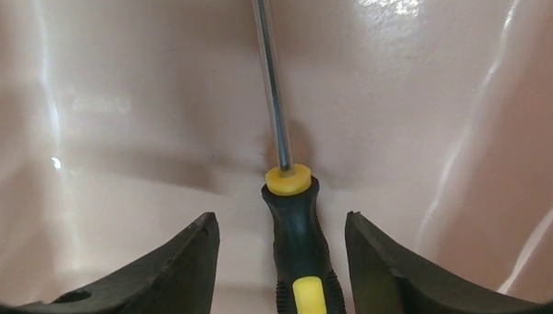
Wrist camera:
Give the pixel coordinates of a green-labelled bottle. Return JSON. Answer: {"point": null}
Compute the depth of the spot at pixel column 356, row 229 in camera coordinates. [mm] Return JSON. Answer: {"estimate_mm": 126}
Compute the norm of the vector from the spot at pixel column 278, row 266 to the screwdriver at column 302, row 265. [mm] Return JSON. Answer: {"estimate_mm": 10}
